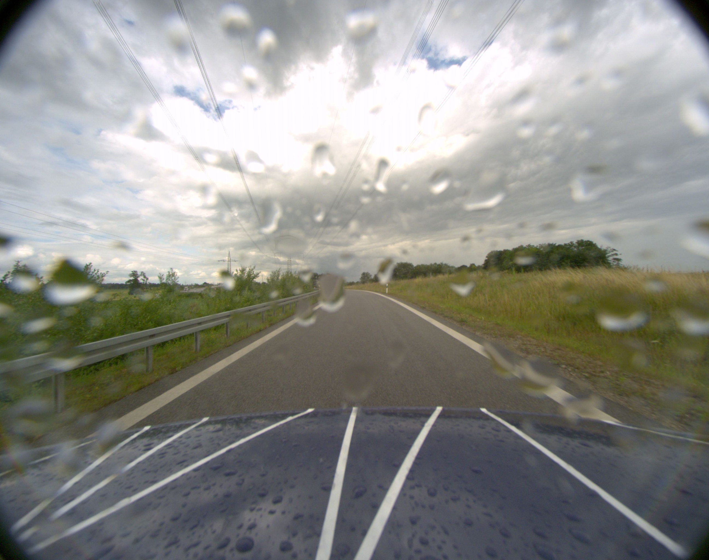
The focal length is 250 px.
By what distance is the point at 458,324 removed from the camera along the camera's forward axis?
877 cm

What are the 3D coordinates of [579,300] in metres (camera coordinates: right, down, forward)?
(8.83, 0.72, 9.82)

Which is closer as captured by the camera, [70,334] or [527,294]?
[70,334]

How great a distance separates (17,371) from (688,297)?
16.0m

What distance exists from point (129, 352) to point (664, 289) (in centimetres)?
1461

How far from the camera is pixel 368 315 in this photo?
11.8 metres

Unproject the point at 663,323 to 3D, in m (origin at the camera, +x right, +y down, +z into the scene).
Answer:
(8.51, 1.12, 6.89)

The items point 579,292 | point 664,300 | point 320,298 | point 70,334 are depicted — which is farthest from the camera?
point 320,298

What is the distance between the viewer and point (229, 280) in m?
17.7

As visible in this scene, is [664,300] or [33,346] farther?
[664,300]

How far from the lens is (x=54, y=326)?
559 centimetres

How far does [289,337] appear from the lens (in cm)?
756

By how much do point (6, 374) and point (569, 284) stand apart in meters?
16.4

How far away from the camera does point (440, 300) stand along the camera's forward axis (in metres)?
18.8

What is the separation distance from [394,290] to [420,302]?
15542 millimetres

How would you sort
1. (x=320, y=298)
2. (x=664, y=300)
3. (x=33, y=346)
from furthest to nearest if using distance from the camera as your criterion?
(x=320, y=298)
(x=664, y=300)
(x=33, y=346)

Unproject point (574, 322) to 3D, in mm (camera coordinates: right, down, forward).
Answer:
(7277, 1312, 8309)

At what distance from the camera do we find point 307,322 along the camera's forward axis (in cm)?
1028

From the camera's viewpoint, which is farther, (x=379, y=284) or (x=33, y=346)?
(x=379, y=284)

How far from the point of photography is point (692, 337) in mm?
5510

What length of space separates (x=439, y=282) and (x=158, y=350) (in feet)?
89.5

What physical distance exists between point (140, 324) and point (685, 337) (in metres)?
13.8

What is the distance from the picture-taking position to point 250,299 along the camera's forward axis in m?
14.0
